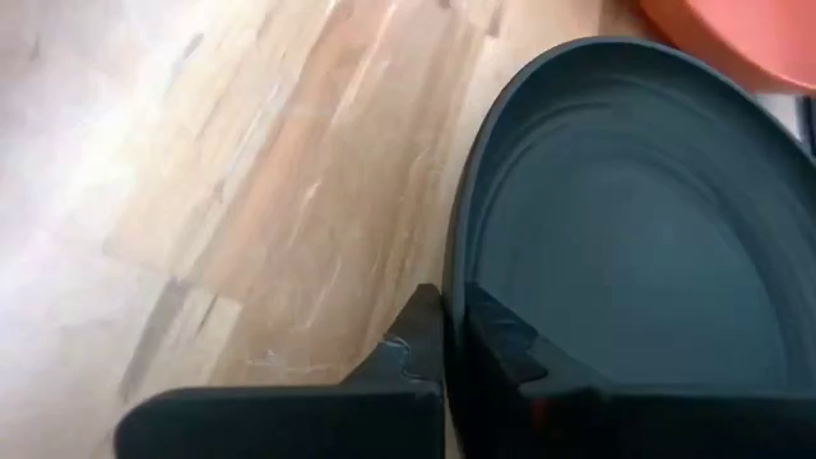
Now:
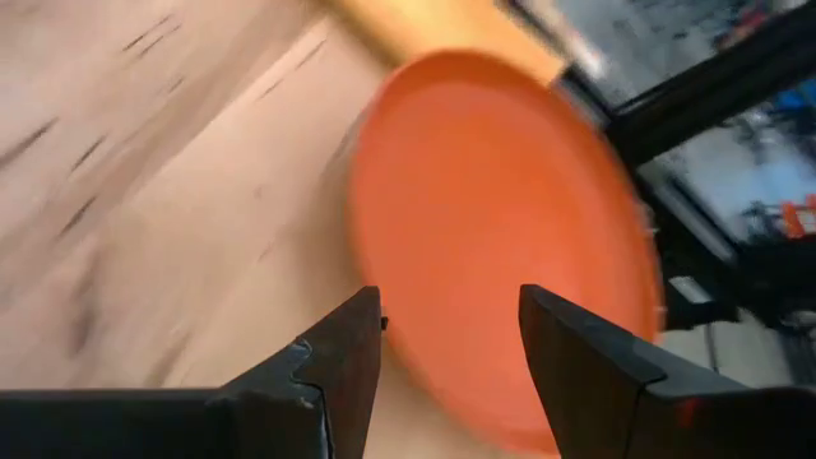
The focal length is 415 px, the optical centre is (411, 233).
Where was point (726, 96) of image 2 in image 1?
out of view
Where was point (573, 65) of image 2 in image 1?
out of view
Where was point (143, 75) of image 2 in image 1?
out of view
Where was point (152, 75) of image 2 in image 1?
out of view
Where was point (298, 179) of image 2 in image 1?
out of view
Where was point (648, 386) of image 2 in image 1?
on the gripper
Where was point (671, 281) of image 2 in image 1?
out of view
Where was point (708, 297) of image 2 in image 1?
out of view
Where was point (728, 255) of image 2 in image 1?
out of view
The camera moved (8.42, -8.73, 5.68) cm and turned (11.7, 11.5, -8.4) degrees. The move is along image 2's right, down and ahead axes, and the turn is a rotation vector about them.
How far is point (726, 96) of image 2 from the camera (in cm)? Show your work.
Same point in image 1: out of view, so can't triangulate
Estimated depth ≈ 27.7 cm
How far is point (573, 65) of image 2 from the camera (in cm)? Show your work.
Same point in image 1: out of view, so can't triangulate
Estimated depth ≈ 34.0 cm
